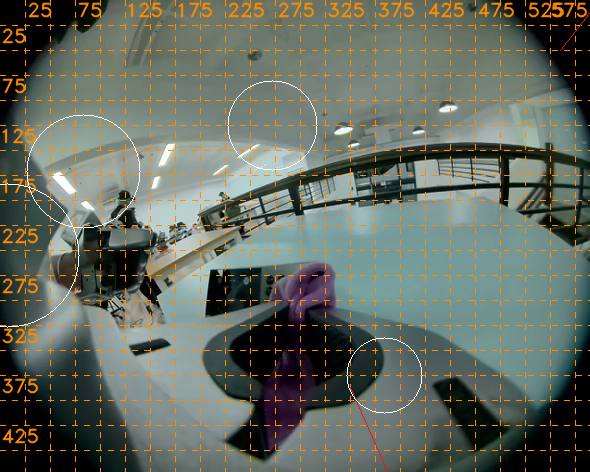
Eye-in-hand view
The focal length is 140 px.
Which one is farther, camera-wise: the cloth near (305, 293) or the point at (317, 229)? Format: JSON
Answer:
{"value": "point at (317, 229)"}
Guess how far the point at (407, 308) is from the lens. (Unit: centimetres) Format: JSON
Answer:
{"value_cm": 14.9}
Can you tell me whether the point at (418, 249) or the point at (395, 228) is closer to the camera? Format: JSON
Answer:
{"value": "point at (418, 249)"}
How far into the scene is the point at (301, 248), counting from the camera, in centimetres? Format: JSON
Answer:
{"value_cm": 43.9}
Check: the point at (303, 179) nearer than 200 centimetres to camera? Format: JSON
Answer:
{"value": true}
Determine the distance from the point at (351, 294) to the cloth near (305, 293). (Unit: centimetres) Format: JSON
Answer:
{"value_cm": 15.0}
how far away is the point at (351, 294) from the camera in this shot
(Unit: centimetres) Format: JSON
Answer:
{"value_cm": 21.0}
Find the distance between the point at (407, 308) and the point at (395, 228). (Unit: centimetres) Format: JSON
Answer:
{"value_cm": 30.1}
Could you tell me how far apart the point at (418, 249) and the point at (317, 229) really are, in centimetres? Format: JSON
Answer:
{"value_cm": 37.3}
